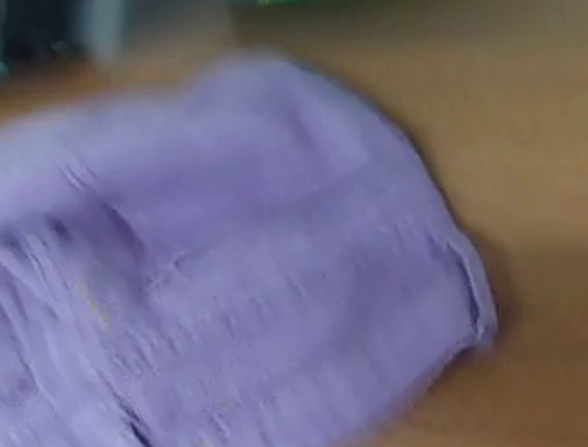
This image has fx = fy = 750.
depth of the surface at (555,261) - 28.8 centimeters
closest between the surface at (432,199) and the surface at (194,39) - the surface at (432,199)
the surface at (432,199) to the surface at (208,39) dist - 17.2 centimeters
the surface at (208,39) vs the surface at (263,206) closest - the surface at (263,206)
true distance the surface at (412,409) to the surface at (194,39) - 24.0 centimeters
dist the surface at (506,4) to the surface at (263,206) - 16.0 centimeters
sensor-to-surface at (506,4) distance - 35.3 centimeters
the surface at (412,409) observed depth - 28.2 centimeters
